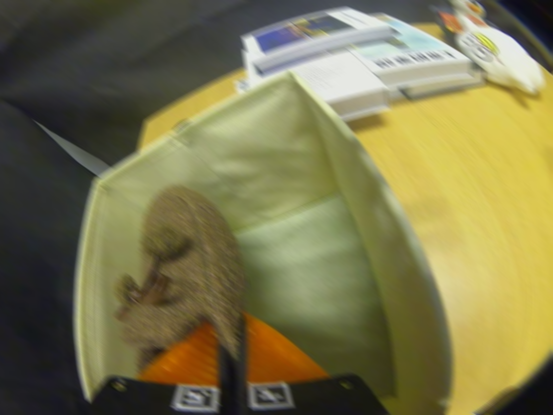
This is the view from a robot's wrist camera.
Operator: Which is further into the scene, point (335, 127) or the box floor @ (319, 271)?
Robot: the box floor @ (319, 271)
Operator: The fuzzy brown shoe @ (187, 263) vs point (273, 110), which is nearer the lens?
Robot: the fuzzy brown shoe @ (187, 263)
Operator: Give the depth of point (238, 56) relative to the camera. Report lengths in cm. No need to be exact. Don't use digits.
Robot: fifty-three centimetres
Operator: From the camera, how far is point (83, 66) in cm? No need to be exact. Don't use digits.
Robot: forty-two centimetres
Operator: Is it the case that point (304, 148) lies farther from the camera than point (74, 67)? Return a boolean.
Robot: false
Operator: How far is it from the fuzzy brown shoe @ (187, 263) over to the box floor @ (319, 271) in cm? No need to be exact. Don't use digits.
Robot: fifteen centimetres
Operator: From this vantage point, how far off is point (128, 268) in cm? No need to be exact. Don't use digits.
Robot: seventeen centimetres
